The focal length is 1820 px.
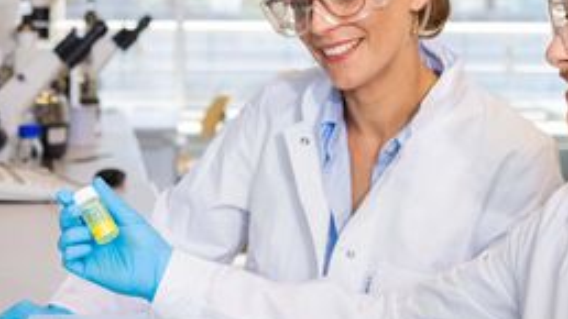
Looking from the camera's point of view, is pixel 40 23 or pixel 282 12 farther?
pixel 40 23

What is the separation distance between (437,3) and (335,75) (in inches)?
8.4

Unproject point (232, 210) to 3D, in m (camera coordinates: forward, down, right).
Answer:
(2.69, 0.07, -0.08)

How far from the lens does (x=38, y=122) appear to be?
15.6 feet

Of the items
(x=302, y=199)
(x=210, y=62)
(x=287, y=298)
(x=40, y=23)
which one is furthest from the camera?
(x=210, y=62)

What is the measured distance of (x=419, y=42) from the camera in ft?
8.49

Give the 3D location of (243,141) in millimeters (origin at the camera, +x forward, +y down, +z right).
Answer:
(2664, -26, -59)

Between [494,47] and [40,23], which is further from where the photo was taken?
[494,47]

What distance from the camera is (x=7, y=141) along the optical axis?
4.67 meters

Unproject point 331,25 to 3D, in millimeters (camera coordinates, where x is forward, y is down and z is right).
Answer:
(2415, -178, 63)

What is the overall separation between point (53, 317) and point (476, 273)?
0.50 metres

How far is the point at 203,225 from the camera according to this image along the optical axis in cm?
270

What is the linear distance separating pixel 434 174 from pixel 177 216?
1.52 feet

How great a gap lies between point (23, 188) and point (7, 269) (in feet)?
2.91

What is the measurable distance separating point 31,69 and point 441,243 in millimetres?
2445

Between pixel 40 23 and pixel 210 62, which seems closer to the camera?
pixel 40 23

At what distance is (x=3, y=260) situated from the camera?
295 centimetres

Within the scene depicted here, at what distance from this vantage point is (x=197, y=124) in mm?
8639

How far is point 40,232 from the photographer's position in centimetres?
329

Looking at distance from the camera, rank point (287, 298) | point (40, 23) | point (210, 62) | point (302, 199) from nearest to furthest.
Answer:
point (287, 298)
point (302, 199)
point (40, 23)
point (210, 62)

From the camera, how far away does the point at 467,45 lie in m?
8.90

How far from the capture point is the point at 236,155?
267 cm

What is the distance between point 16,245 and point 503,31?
6008 mm
